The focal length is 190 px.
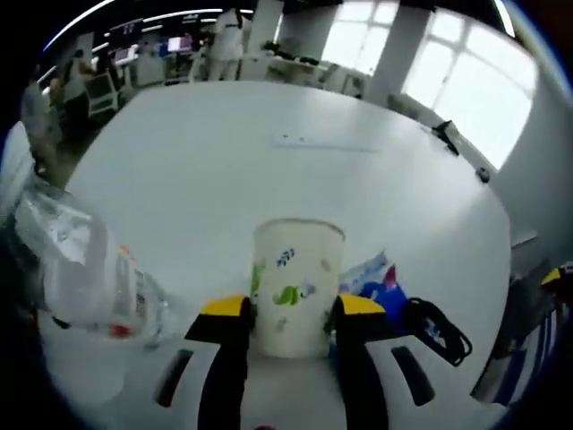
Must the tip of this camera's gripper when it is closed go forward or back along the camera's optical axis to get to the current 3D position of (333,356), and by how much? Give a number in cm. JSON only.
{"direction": "forward", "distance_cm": 2.0}

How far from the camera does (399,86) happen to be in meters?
2.016

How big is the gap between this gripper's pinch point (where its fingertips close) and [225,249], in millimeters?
102

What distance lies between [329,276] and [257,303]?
1.70 inches

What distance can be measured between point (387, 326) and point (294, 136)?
15.78 inches

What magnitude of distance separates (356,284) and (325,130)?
42.6cm

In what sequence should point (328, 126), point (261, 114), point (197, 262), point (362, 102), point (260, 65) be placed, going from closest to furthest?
point (197, 262) < point (261, 114) < point (328, 126) < point (362, 102) < point (260, 65)

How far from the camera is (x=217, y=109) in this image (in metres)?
0.428

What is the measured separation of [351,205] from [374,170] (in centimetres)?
15.7

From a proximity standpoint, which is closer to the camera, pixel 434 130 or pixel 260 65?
pixel 434 130

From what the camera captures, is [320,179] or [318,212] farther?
[320,179]

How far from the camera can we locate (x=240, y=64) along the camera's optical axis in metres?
2.146

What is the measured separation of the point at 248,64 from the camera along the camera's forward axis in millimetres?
2190

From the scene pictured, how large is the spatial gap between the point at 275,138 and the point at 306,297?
13.86 inches

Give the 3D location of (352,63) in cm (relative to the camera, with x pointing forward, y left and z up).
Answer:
(265.2, -114.1, 290.9)

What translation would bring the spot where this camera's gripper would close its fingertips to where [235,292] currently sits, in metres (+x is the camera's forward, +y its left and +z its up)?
(0.046, 0.054, -0.026)

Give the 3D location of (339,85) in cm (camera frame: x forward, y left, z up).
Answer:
(246.2, -75.0, 206.4)

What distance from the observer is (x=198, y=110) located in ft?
1.350

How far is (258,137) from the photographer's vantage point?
36.3 cm

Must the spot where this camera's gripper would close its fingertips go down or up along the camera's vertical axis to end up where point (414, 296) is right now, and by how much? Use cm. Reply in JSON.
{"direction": "down", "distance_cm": 6.2}

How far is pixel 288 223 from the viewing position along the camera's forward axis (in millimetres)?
99

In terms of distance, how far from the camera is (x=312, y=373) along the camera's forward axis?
132 mm

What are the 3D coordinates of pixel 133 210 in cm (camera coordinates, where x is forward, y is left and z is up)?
(19.1, 21.5, 0.5)

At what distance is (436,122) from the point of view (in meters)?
1.730

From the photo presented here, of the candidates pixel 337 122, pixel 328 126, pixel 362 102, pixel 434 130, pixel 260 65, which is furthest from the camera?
pixel 260 65

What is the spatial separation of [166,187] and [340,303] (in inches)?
10.35
